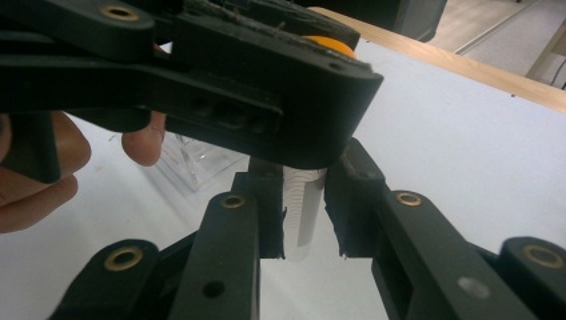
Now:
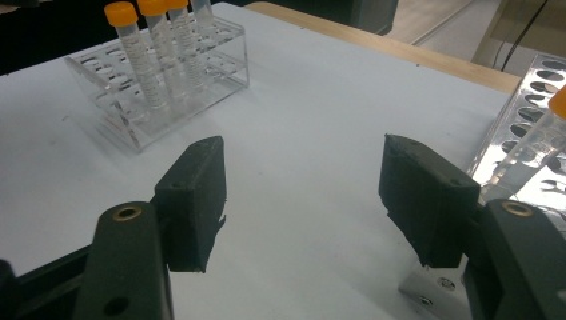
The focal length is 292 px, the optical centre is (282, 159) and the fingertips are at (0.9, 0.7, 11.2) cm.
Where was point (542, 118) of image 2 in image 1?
out of view
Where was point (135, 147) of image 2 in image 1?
[192, 184]
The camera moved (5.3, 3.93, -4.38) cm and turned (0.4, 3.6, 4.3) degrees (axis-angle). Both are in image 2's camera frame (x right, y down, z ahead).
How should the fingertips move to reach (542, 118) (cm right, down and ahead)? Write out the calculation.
In image 1: out of view, so can't triangulate
Depth: about 14.1 cm
Right of the camera: about 12.7 cm
Down from the camera: about -2.1 cm
Offset = (right, down, depth) - fingertips = (12.7, -2.1, 14.1) - (0.9, 0.7, 11.2) = (11.8, -2.8, 2.9) cm
Between the fingers? no
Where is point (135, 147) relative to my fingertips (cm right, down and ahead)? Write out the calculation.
In image 1: (192, 184)
Lens distortion: small
Corrected for the turn = (192, 184) rotated by (-0.4, -3.6, -4.3) degrees = (174, 194)
Disparity in y = 194 - 147 = 47 px
Pixels from centre = 194 - 159 = 35 px
Depth = (focal length * move down - pixels from centre * move ahead) / disparity = (292 * 3.93 - 35 * (-4.38)) / 47 = (1147.56 - (-153.3)) / 47 = 1300.86 / 47 = 27.7 cm
Right of the camera: about -14.1 cm
Down from the camera: about -1.2 cm
Offset = (right, down, depth) - fingertips = (-14.1, -1.2, 27.7) - (0.9, 0.7, 11.2) = (-15.0, -1.9, 16.5) cm
Between the fingers? no
